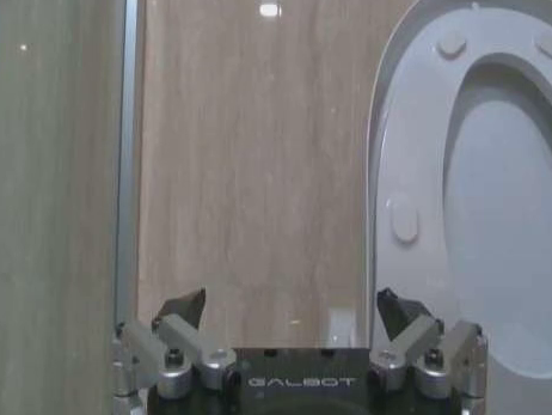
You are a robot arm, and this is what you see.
<question>Okay, the surface at column 511, row 158 versus the surface at column 258, row 323: which one's closer to the camera?</question>
<answer>surface at column 511, row 158</answer>
<question>What distance is the surface at column 84, row 90 from the camera at in millimeters?</question>
<answer>710</answer>
<question>Range to the surface at column 331, row 59 in millimeters?</question>
<answer>774</answer>
<question>Please give distance of the surface at column 173, row 26 from the surface at column 511, row 158. Use millimeters.</question>
<answer>610</answer>
<question>What's the z-distance of the surface at column 5, row 130 from the camera in millimeters?</question>
<answer>717</answer>
<question>What's the depth of the surface at column 173, row 26 in this frame in millimeters?</question>
<answer>759</answer>
